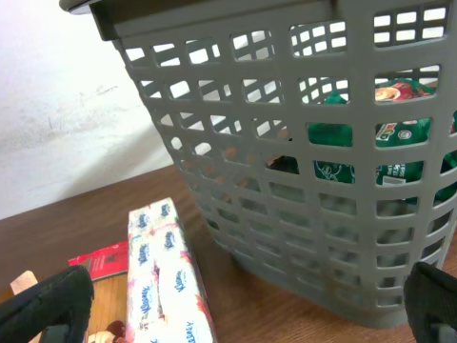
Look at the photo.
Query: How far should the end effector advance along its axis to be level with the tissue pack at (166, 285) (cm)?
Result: Looks like 11 cm.
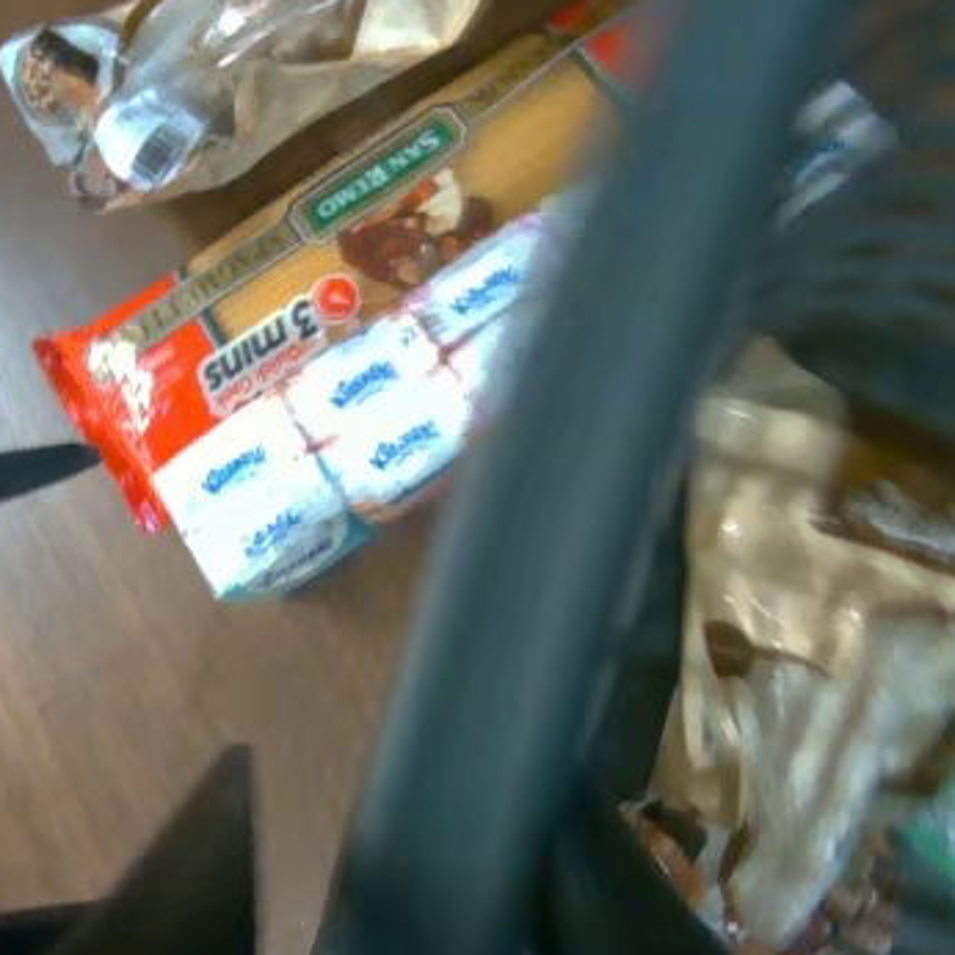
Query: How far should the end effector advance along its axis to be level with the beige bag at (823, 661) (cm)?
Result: Looks like 16 cm.
